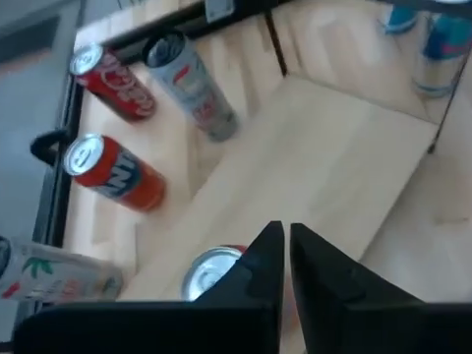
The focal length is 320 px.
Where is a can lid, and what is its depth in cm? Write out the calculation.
Pixel: (85, 151)
Edges: (66, 171), (101, 137)
Apparent size = sqrt((101 - 66)^2 + (171 - 137)^2) = 49 px
Physical size: about 5.5 cm
Distance from the camera = focal length * physical size / apparent size = 320 * 5.5 / 49 = 35.9 cm
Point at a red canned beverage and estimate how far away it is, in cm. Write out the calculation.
Pixel: (107, 78)
Edges: (99, 99), (128, 67)
Apparent size = sqrt((128 - 99)^2 + (99 - 67)^2) = 43 px
Physical size: about 6.1 cm
Distance from the camera = focal length * physical size / apparent size = 320 * 6.1 / 43 = 45.4 cm
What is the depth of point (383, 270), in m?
0.329
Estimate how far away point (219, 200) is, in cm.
37.0
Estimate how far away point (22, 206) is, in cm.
175.9
